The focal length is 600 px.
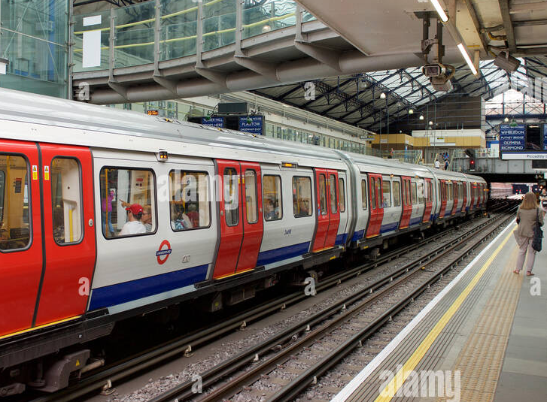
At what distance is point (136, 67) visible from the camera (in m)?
19.4

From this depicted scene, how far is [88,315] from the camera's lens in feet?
20.2

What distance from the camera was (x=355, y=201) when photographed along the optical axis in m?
15.2

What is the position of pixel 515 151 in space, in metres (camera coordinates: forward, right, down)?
(32.44, 12.09, -2.47)

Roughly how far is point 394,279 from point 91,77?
41.2ft

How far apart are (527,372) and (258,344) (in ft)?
10.6

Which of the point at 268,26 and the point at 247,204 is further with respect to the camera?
the point at 268,26

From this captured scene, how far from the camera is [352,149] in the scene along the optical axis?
4802 centimetres

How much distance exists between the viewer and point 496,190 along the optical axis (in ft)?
257

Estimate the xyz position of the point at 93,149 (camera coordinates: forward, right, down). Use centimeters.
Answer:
(615, -188, -54)

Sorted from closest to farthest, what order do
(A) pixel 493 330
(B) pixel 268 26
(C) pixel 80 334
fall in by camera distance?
1. (C) pixel 80 334
2. (A) pixel 493 330
3. (B) pixel 268 26

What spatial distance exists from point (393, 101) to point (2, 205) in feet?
149

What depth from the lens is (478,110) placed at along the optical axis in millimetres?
60533

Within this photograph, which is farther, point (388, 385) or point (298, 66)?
point (298, 66)

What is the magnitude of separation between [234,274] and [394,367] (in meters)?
3.06

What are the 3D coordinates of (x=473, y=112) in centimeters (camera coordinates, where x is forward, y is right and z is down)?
(6057, 1878, -837)

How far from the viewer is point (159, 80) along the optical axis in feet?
63.4

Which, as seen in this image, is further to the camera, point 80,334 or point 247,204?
point 247,204

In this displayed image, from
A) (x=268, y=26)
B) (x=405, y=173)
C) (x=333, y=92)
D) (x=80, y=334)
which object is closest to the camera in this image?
(x=80, y=334)

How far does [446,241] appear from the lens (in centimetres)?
2355

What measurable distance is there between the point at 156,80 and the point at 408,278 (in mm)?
10387

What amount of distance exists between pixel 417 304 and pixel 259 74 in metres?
8.93

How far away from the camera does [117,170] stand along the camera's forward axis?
653 cm
